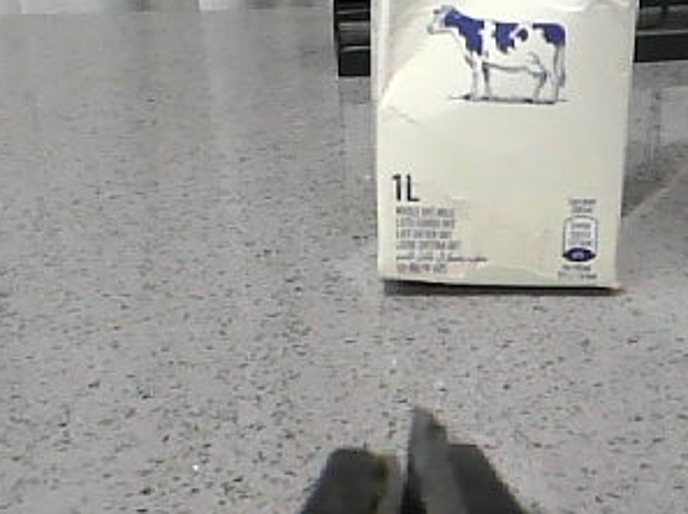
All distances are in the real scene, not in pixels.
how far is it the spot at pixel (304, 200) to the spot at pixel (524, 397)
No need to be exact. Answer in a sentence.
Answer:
The spot at pixel (524, 397) lies at a distance from the spot at pixel (304, 200) of about 0.16 m.
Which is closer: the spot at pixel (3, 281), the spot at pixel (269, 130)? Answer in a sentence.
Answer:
Of the spot at pixel (3, 281) and the spot at pixel (269, 130), nearest the camera position is the spot at pixel (3, 281).
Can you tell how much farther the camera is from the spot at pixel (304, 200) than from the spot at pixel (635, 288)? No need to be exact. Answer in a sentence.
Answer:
Taking the spot at pixel (635, 288) as the reference, the spot at pixel (304, 200) is farther away by 0.09 m.
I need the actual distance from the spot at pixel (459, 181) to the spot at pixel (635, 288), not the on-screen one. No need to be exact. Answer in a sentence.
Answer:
Taking depth into account, the spot at pixel (459, 181) and the spot at pixel (635, 288) are 0.07 m apart.
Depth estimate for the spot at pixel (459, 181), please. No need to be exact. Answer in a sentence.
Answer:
In camera coordinates, the spot at pixel (459, 181) has a depth of 0.33 m.
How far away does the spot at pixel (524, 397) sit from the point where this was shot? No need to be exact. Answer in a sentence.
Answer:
The spot at pixel (524, 397) is at a depth of 0.30 m.
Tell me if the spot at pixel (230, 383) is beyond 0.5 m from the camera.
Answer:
no
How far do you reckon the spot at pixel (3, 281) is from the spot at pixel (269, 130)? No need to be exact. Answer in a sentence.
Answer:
A straight line from the spot at pixel (3, 281) to the spot at pixel (269, 130) would be 0.17 m long.
